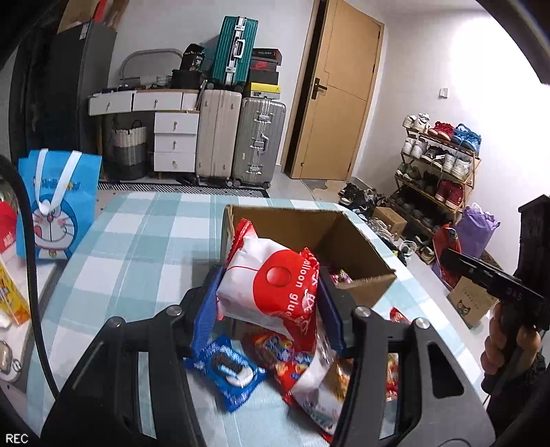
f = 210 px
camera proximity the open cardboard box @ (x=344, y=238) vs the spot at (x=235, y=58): the open cardboard box @ (x=344, y=238)
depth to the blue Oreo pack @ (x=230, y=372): 0.21 m
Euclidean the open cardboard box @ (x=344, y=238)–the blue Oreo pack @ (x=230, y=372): 0.32 m
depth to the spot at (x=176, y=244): 0.45 m
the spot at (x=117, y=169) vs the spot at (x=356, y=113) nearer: the spot at (x=117, y=169)
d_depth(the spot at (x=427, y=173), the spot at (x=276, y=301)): 1.54 m
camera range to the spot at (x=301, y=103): 2.26 m
